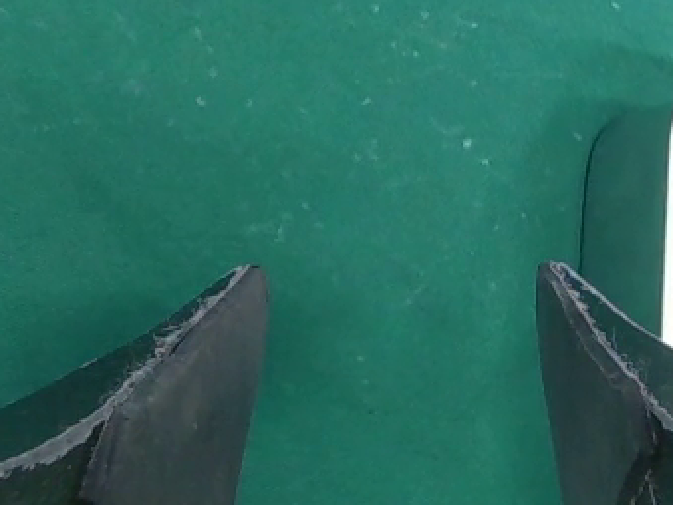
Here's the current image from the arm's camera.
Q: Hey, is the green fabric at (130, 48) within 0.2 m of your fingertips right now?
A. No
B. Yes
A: B.
